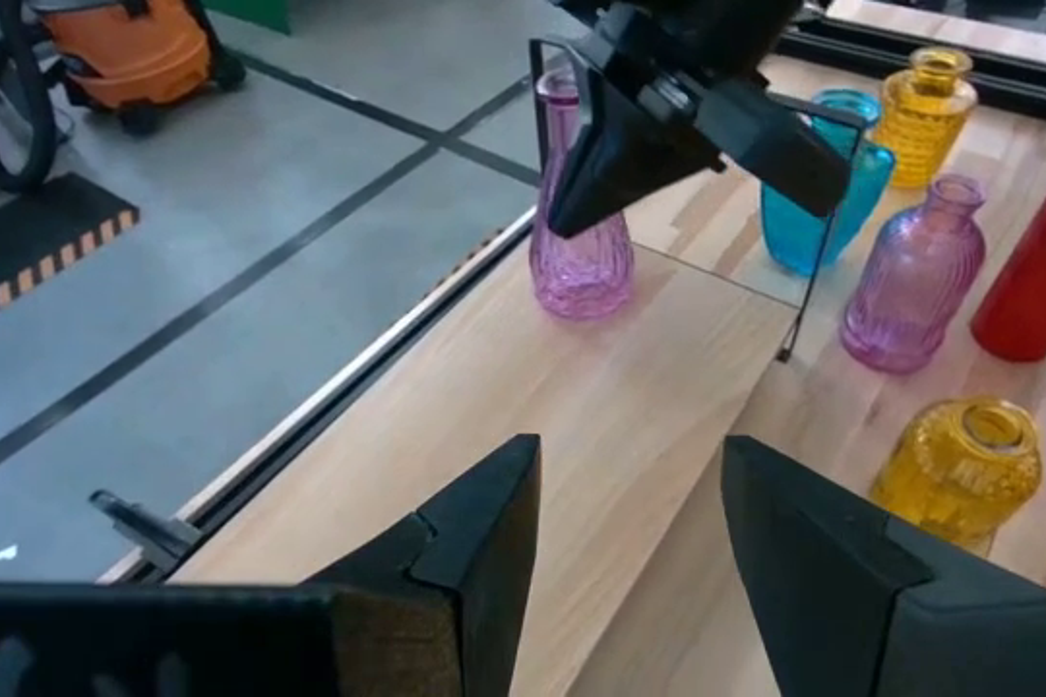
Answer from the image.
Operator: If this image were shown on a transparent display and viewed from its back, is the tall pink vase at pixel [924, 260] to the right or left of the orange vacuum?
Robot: left
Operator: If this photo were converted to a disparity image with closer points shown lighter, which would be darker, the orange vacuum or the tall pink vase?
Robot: the orange vacuum
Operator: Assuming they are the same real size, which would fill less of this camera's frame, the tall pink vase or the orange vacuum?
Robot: the orange vacuum
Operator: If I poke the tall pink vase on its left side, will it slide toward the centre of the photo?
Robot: no
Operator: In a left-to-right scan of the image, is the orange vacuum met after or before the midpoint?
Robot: before
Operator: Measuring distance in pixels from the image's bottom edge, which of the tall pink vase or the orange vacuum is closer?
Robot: the tall pink vase
